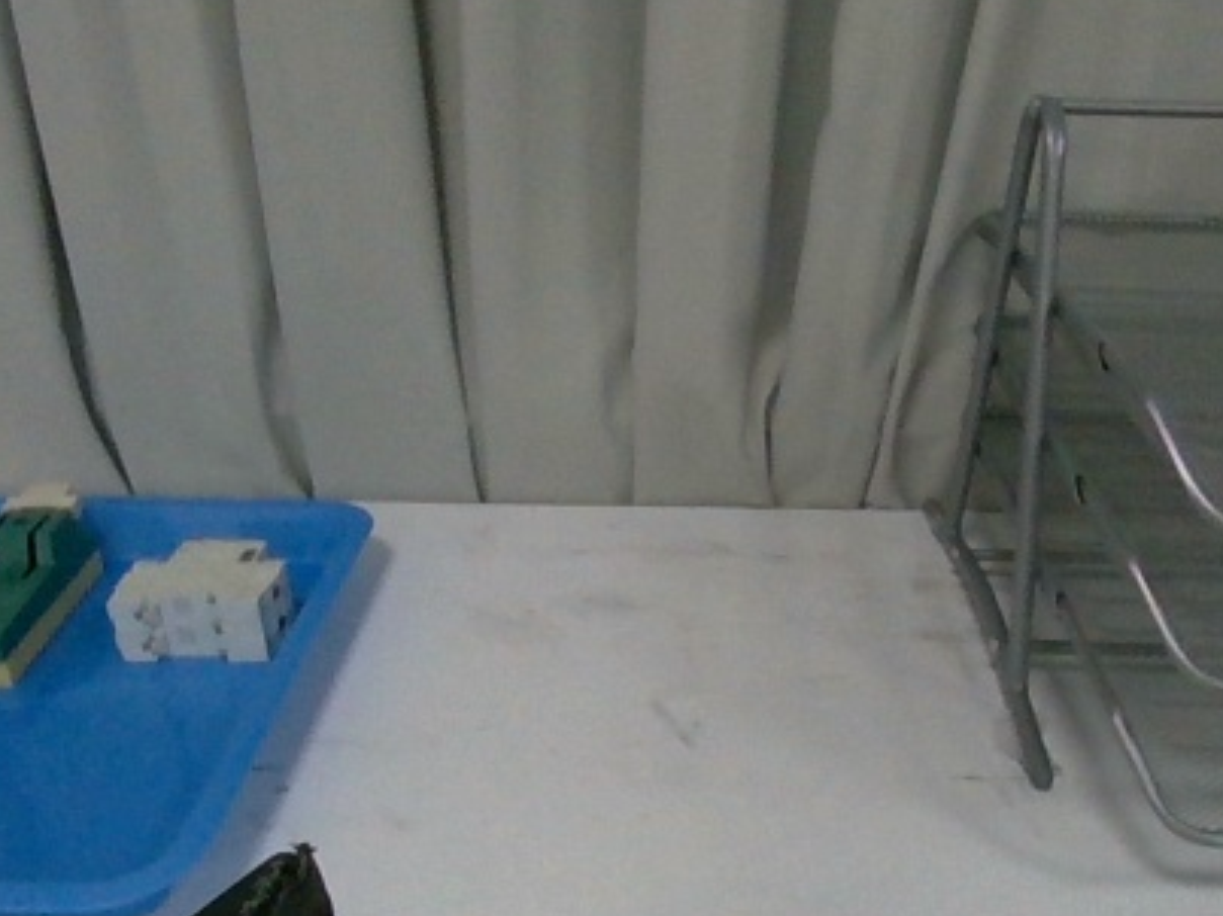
how far apart the green-and-cream switch at column 7, row 596 and the white block at column 198, row 608
Roughly is fine. 10cm
The white block at column 198, row 608 width? Roughly is fine. 8cm
